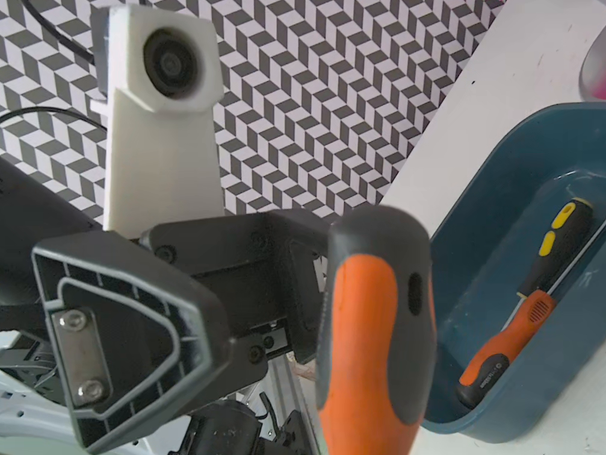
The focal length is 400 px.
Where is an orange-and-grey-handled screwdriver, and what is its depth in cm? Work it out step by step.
Position in the image: (379, 328)
Opposite edges: (320, 409), (421, 419)
Apparent size = sqrt((421 - 320)^2 + (419 - 409)^2) = 101 px
Actual size: about 1.9 cm
Depth = focal length * actual size / apparent size = 400 * 1.9 / 101 = 7.5 cm
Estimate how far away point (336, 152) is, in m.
0.647
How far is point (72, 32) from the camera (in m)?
0.500
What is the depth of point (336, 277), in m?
0.071
